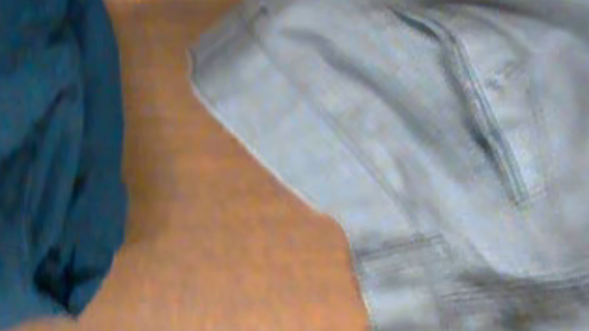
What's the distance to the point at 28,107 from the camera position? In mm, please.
The point at 28,107 appears at a camera distance of 331 mm.
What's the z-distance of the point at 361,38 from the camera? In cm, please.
Looking through the camera, the point at 361,38 is about 27.4 cm away.
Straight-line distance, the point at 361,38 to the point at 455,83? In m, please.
The direct distance between the point at 361,38 and the point at 455,83 works out to 0.047 m.
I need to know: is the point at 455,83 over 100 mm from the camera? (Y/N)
Y
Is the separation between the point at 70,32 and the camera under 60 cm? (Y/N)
Y
